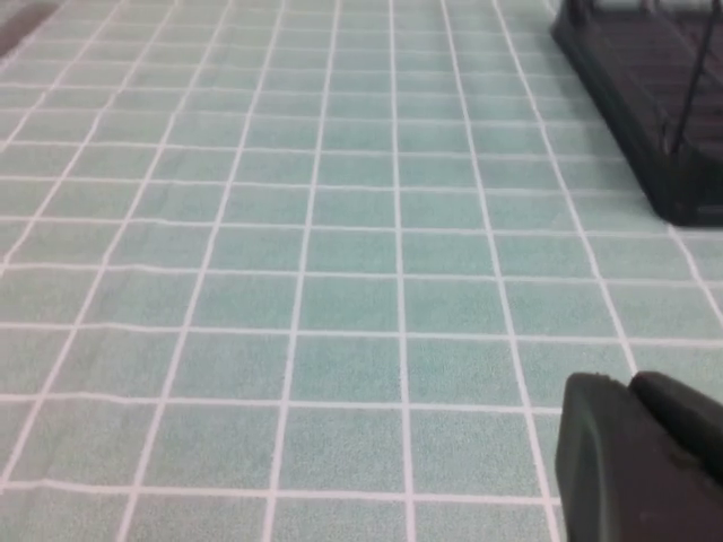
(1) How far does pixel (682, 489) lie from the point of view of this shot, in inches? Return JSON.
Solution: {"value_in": 1.9}
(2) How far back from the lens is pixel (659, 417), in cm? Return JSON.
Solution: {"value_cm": 9.1}
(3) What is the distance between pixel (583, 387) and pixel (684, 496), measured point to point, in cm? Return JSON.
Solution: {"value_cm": 5.9}
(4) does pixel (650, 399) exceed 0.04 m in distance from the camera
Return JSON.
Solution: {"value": true}
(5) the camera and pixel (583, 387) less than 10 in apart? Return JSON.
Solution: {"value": true}
